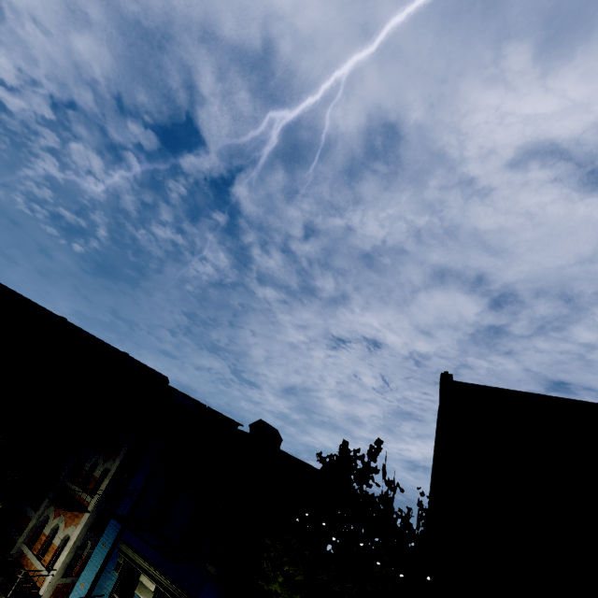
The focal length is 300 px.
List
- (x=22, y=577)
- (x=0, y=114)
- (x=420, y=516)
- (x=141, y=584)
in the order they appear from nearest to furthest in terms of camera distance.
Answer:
1. (x=420, y=516)
2. (x=141, y=584)
3. (x=22, y=577)
4. (x=0, y=114)

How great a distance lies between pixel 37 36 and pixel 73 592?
118 meters

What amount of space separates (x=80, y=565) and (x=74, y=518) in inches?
68.8

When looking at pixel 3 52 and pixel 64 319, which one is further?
pixel 3 52

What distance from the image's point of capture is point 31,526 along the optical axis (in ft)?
42.3

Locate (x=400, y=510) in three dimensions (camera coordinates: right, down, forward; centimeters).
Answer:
(212, 442, 624)

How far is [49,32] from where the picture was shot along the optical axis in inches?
3059

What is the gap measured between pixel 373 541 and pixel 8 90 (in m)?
122

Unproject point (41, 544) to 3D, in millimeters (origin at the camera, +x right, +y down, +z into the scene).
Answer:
(-10627, 10126, 12344)

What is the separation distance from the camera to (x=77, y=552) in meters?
12.0

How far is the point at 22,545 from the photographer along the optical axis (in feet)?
41.3

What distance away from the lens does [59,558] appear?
11453 mm

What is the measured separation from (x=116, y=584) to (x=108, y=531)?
1.65 m

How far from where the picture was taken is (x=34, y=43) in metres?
77.1

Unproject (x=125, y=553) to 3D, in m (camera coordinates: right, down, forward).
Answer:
(-6.01, 8.82, 10.36)

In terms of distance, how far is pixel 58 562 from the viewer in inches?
448

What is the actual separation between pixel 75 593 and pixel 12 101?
11642 centimetres

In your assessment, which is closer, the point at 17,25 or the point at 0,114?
the point at 17,25

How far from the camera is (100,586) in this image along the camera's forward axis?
1021cm

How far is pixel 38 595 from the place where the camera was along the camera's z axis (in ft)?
35.3

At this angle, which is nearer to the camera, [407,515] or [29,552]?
[407,515]

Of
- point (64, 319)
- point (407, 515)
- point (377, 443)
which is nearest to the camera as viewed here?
point (377, 443)

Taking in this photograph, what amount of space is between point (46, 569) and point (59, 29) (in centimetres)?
11783
